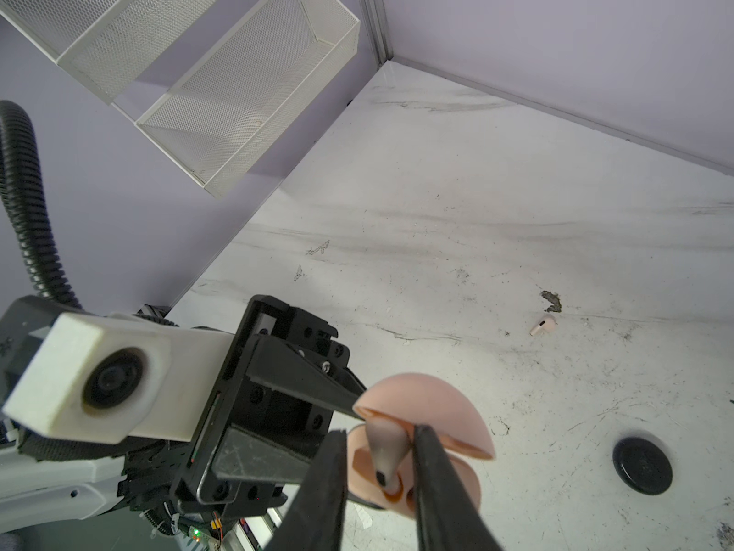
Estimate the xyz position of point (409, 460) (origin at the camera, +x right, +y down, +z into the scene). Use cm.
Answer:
(1.4, 5.5, 10.0)

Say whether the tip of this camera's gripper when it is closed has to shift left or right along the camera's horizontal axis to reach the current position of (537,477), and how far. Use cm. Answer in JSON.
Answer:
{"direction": "right", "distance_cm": 19.3}

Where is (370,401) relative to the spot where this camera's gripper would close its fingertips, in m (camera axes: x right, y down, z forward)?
(-0.002, -0.010, 0.008)

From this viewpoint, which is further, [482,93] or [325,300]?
[482,93]

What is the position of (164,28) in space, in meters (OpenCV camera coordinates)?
(-0.211, -0.241, 0.323)

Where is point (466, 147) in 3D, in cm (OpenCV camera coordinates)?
(17.8, -21.3, 53.8)

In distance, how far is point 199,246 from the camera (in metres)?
0.61

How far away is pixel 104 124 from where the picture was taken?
0.43m

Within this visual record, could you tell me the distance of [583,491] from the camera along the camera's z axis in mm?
335

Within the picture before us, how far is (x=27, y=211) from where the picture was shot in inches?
4.80

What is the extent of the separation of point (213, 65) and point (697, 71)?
2.148ft

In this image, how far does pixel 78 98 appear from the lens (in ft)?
1.32

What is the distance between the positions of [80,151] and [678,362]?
2.613 feet

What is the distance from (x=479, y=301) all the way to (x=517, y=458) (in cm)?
18.4

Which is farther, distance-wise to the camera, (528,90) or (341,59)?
(528,90)

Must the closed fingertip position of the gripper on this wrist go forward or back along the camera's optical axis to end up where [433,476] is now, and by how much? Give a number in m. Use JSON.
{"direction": "back", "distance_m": 0.024}

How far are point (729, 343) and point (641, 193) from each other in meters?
0.20

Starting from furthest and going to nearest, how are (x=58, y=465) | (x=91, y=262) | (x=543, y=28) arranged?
(x=91, y=262) > (x=543, y=28) > (x=58, y=465)

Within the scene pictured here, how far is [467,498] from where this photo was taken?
0.219 feet

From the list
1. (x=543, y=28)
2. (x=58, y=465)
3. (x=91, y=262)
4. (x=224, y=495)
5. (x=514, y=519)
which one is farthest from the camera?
(x=91, y=262)

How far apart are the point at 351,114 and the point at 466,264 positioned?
1.322 ft

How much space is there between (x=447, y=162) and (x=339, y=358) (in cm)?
44.6

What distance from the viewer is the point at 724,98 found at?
365 mm

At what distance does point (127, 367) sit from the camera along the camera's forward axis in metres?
0.11

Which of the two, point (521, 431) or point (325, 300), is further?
point (325, 300)

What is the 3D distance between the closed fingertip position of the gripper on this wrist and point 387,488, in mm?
15

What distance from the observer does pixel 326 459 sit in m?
0.08
